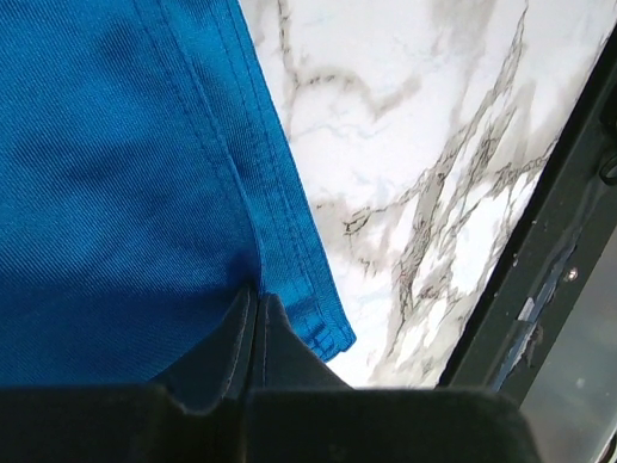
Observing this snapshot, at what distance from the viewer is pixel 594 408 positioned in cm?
55.0

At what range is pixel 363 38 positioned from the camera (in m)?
0.148

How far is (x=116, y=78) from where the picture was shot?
0.103m

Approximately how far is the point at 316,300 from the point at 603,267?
314 mm

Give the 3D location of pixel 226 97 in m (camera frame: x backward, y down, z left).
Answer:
(-0.122, -0.035, 0.022)

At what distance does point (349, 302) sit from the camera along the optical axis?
0.618 feet

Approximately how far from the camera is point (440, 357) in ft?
0.846

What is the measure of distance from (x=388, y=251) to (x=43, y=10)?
0.144 metres

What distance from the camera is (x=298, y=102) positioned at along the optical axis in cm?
14.0

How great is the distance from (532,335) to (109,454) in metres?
0.345

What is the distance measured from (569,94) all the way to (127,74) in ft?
0.754

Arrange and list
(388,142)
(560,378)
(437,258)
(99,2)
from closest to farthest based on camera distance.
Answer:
(99,2) < (388,142) < (437,258) < (560,378)

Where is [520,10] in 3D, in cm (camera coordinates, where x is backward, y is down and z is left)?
(-19.5, -9.0, -8.6)

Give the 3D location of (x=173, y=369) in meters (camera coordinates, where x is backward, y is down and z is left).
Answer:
(-0.082, 0.025, 0.024)

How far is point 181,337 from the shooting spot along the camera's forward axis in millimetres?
134

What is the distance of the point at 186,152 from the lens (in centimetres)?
11.9

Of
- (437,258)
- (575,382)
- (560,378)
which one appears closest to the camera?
(437,258)

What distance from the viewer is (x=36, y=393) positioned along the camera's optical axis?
3.2 centimetres

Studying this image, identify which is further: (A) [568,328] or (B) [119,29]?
(A) [568,328]

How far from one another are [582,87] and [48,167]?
0.860 ft

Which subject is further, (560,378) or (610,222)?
(560,378)

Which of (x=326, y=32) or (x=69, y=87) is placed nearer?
(x=69, y=87)

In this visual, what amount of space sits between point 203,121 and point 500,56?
0.138m
